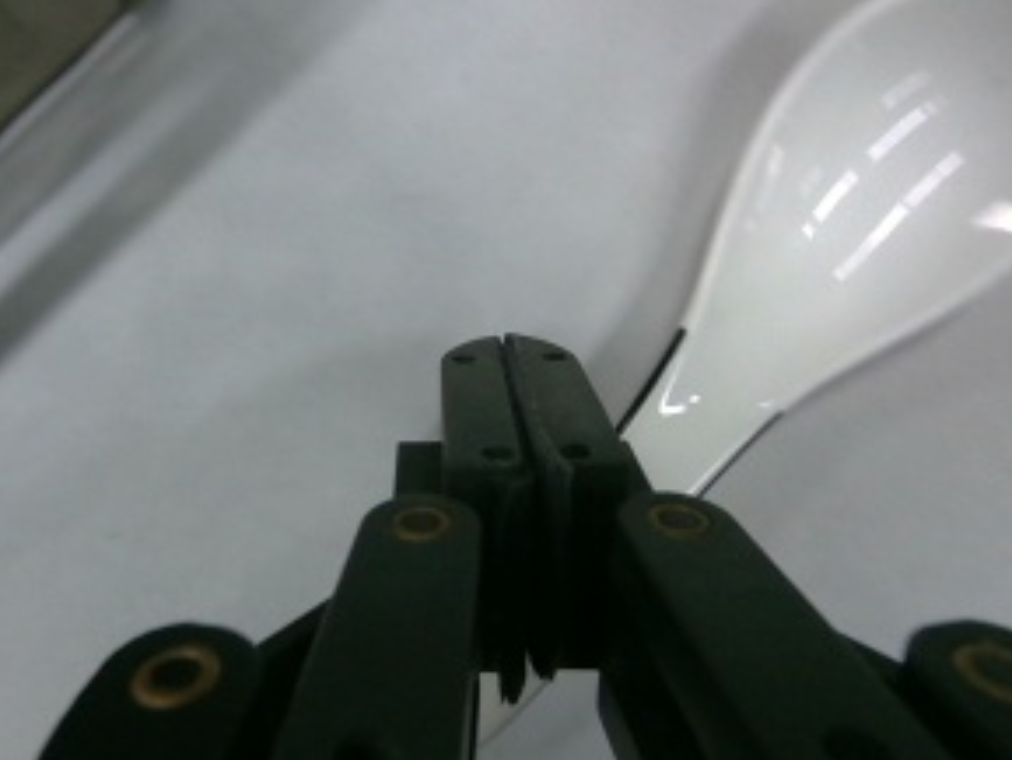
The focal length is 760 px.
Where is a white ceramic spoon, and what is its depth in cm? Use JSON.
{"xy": [933, 134], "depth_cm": 10.6}
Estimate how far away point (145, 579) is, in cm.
11.4
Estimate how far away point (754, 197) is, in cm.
12.0
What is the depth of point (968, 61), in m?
0.105
